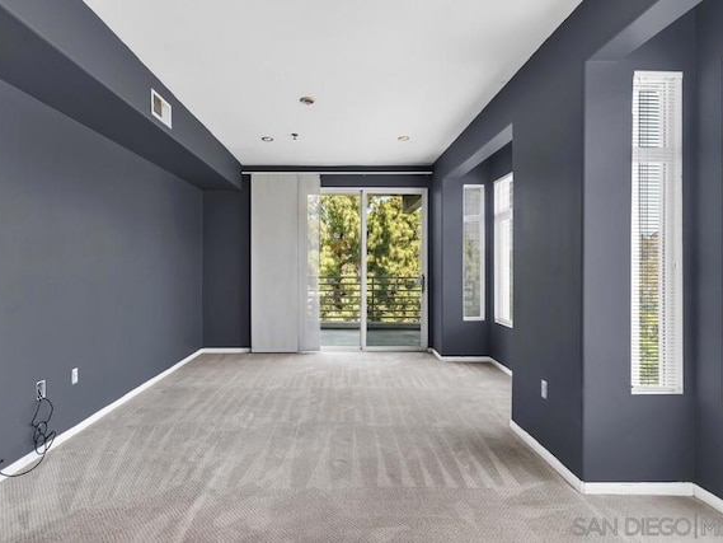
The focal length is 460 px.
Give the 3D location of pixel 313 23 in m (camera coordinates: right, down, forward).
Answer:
(-0.27, -1.40, 2.60)

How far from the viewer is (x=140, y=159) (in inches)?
171

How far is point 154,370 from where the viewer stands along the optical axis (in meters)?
4.76

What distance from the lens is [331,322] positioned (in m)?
6.95

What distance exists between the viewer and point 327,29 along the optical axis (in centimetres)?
267

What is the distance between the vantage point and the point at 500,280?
5.68 meters

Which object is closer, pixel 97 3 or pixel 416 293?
pixel 97 3

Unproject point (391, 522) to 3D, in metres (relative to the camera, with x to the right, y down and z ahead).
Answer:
(0.14, 1.20, 2.22)

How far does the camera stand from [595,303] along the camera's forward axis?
97.4 inches

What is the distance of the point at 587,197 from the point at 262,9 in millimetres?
1990

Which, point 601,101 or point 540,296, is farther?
point 540,296

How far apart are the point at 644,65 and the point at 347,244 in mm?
4542

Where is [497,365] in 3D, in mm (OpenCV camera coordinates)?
(1615, 1121, 5555)

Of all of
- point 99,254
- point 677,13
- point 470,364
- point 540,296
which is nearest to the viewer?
point 677,13

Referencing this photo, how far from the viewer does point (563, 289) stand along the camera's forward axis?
8.82ft

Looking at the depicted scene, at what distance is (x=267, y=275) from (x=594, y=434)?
186 inches

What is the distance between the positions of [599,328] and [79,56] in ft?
10.0

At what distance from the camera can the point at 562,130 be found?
2.70m

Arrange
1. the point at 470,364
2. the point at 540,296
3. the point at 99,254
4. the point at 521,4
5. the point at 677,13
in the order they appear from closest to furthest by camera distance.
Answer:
the point at 677,13, the point at 521,4, the point at 540,296, the point at 99,254, the point at 470,364

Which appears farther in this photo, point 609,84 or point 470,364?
point 470,364

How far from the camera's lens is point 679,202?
8.21ft

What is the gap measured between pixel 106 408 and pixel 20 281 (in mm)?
1441

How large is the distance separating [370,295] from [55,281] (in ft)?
13.9
